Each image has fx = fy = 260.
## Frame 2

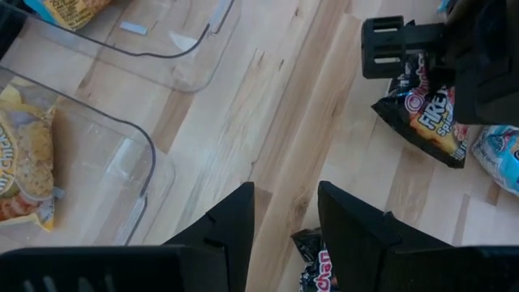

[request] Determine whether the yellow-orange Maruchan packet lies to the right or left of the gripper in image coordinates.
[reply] left
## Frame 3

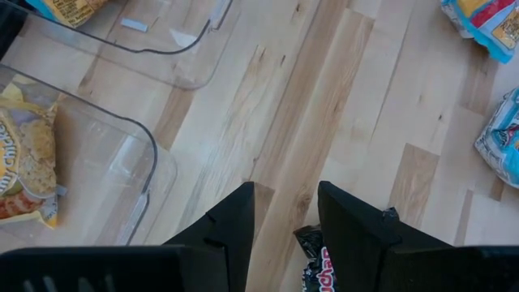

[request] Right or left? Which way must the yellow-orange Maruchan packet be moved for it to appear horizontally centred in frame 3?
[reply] right
